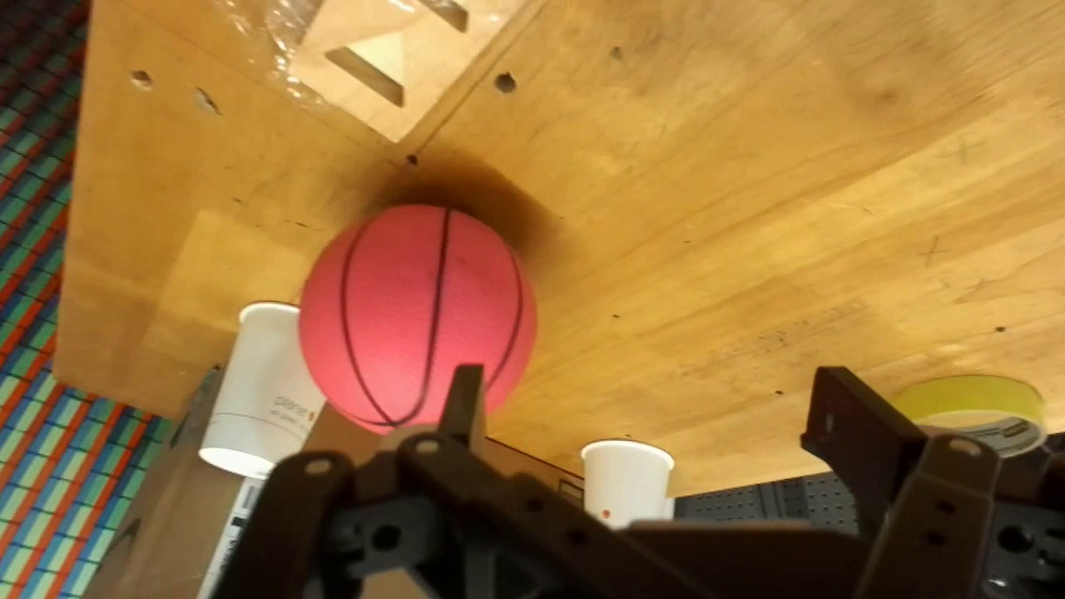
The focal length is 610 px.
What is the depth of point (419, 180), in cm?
31.6
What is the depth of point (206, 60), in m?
0.27
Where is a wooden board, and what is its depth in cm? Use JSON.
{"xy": [763, 171], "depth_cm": 27.5}
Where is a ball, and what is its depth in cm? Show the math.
Location: (416, 304)
Edges: (299, 339), (531, 290)
Apparent size = √((531 − 299)² + (339 − 290)²) = 237 px
Actual size ≈ 10.7 cm
Depth = focal length × actual size ÷ apparent size = 610 × 10.7 ÷ 237 = 27.5 cm
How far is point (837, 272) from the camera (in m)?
0.32
